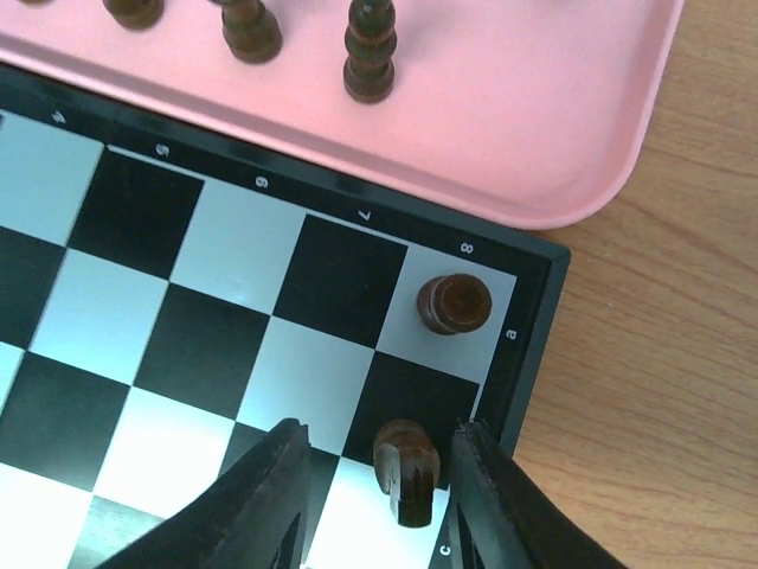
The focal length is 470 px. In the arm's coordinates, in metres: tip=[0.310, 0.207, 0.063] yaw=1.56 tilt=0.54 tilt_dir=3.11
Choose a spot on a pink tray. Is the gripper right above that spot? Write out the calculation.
Pink tray: pixel (512, 123)
Where the gripper would land: (384, 429)
Error right in the image ≈ 0.042 m
Error up in the image ≈ 0.092 m
Image right, in the arm's axes = (cos(yaw), sin(yaw)) = (cos(1.56), sin(1.56)) = (0.011, 1.000)
Image up, in the arm's axes = (-sin(yaw), cos(yaw)) = (-1.000, 0.011)
Move = error right × image right + error up × image up = 0.042 × (0.011, 1.000) + 0.092 × (-1.000, 0.011) = (-0.092, 0.043) m
Goal = tip + move = (0.310, 0.207) + (-0.092, 0.043) = (0.218, 0.250) m
Distance to move = √((-0.092)² + 0.043²) = 0.102 m
Lined up (within 0.02 m)? 0.102 ≥ 0.02, so no
